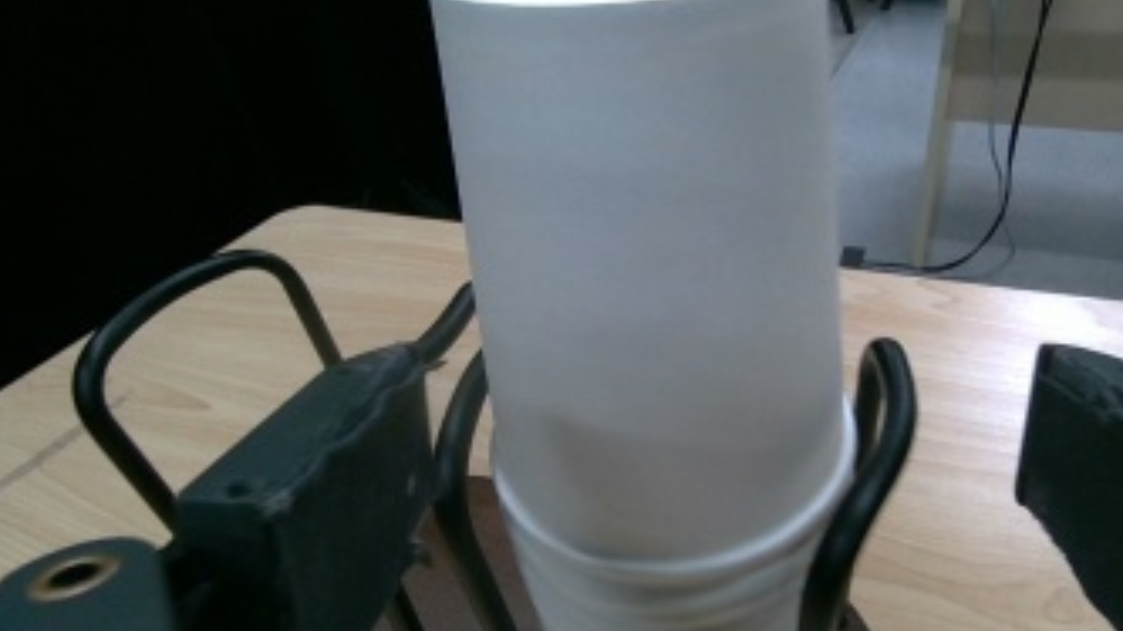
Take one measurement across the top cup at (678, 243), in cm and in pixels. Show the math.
Actual span: about 5.7 cm
Endpoints: (471, 255), (834, 235)
Apparent span = sqrt((834 - 471)^2 + (255 - 235)^2) = 364 px
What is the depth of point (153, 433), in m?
0.347
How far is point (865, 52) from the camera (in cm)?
279.8
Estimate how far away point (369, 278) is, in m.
0.446
